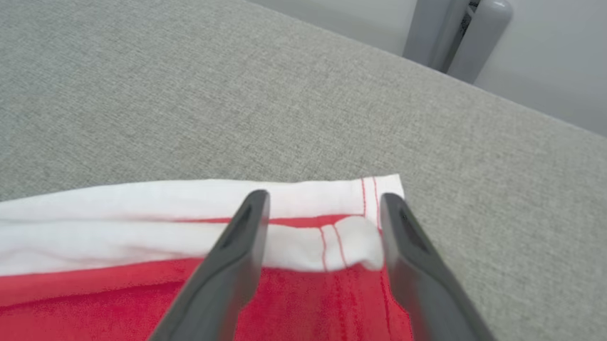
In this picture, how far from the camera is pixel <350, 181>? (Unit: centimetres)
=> 15.4 centimetres
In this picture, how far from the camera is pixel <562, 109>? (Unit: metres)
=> 0.436 metres
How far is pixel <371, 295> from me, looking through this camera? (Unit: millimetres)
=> 132 millimetres
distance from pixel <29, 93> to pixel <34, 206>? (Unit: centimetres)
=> 7.0 centimetres
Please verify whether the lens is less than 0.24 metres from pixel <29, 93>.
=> yes
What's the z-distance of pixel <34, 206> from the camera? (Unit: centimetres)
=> 15.2 centimetres
